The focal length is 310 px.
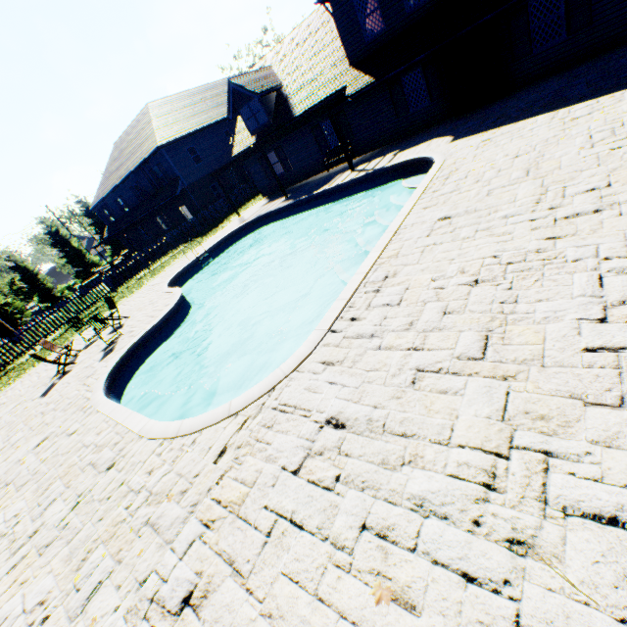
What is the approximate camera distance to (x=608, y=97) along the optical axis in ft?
25.0

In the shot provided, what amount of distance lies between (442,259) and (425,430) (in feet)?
10.8

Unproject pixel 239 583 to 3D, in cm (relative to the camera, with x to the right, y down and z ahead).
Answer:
(-64, 235, 273)

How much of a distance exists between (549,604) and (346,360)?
2942mm

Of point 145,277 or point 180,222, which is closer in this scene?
point 145,277

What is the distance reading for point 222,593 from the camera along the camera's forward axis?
2729 mm

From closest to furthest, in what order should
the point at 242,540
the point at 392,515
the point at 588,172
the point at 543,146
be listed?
the point at 392,515, the point at 242,540, the point at 588,172, the point at 543,146

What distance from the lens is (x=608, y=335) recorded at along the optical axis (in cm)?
294

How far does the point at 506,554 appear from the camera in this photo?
82.3 inches

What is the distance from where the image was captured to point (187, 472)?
4.12 m

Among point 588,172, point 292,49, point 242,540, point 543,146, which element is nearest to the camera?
point 242,540

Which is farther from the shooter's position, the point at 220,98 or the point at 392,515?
the point at 220,98

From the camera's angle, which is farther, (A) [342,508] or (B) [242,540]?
(B) [242,540]

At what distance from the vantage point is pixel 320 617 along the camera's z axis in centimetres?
228

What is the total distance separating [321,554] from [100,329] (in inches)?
440

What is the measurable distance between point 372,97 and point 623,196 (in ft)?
48.8

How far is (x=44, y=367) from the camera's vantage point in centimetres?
1302

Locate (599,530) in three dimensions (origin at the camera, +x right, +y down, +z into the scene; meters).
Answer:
(1.80, 1.37, 1.98)

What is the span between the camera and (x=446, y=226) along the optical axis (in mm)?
6227

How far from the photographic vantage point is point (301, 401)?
13.7ft

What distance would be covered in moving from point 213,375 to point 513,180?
33.7ft

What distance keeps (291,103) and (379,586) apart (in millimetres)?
22204

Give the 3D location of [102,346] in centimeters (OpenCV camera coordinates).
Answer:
(-767, 119, 1139)
